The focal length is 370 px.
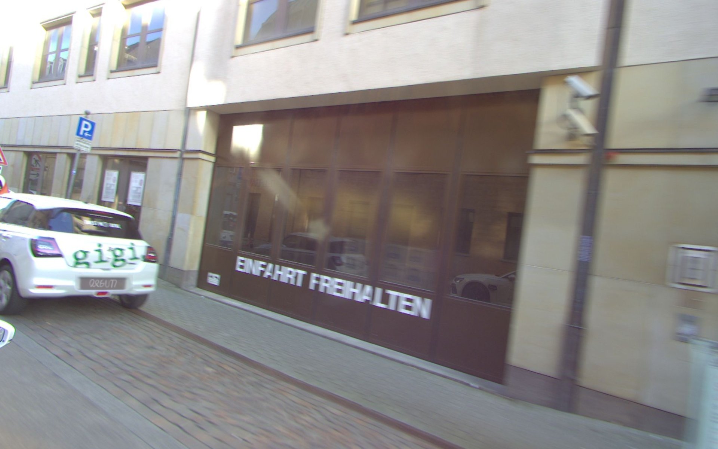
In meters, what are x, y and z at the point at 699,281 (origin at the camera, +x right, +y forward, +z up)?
(3.58, 3.89, -0.48)

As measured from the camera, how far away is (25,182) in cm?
1317

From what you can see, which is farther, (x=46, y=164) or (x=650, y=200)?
(x=46, y=164)

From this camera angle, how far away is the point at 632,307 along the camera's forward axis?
419cm

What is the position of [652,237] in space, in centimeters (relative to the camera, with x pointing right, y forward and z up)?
(328, 415, -3)

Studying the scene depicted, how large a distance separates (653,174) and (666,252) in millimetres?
854

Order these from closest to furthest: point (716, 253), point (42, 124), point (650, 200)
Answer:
point (716, 253) < point (650, 200) < point (42, 124)

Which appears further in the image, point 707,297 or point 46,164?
point 46,164

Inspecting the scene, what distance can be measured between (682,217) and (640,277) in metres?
0.75

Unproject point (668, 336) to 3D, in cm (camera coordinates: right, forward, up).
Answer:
(333, 400, -106)

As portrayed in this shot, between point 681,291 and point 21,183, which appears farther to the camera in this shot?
point 21,183

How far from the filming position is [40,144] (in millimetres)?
12340

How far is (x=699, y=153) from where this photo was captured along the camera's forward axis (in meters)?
3.95

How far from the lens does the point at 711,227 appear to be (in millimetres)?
3893

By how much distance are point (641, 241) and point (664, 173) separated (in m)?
0.76

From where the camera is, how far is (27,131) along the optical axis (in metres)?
12.9

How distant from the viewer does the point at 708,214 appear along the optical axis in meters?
3.90

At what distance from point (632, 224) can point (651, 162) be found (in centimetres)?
70

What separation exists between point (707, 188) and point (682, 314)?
4.34 ft

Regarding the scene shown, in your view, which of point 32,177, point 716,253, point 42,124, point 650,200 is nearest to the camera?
point 716,253

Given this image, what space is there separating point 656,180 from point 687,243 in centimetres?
73

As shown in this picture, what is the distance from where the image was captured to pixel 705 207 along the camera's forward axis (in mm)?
3923

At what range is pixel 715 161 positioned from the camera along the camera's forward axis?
388 centimetres
